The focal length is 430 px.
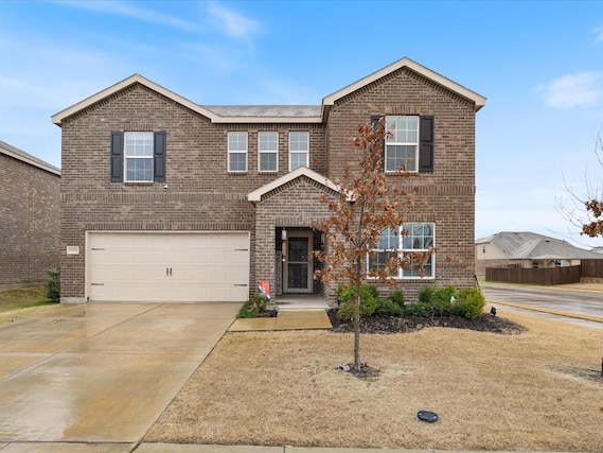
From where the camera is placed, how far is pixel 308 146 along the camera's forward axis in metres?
14.8

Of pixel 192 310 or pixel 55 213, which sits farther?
pixel 55 213

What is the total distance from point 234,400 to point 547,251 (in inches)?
1822

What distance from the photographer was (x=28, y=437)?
4342mm

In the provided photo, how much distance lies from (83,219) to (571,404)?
47.1 ft

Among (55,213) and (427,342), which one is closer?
(427,342)

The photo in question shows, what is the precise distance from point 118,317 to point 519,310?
14060mm

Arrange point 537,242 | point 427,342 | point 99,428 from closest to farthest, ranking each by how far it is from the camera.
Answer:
1. point 99,428
2. point 427,342
3. point 537,242

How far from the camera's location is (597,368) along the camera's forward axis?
23.6 feet

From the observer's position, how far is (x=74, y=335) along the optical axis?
9.25 metres

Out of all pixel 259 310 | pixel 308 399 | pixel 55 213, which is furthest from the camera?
pixel 55 213

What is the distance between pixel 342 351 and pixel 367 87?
8462 mm

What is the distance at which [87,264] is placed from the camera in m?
14.5

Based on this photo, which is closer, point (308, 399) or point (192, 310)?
point (308, 399)

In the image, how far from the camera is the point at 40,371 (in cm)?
664

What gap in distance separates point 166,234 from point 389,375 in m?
10.3

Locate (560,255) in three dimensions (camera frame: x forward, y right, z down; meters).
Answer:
(42.87, 25.56, 2.83)

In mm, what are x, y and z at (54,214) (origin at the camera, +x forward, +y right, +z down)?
(21027, -12357, -586)

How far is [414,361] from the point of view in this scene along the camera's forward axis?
289 inches

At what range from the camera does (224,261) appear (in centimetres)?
1461

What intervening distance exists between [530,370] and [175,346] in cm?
628

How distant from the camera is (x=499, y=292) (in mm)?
27022

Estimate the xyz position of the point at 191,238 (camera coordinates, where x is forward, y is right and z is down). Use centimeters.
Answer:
(1467, -382, 40)
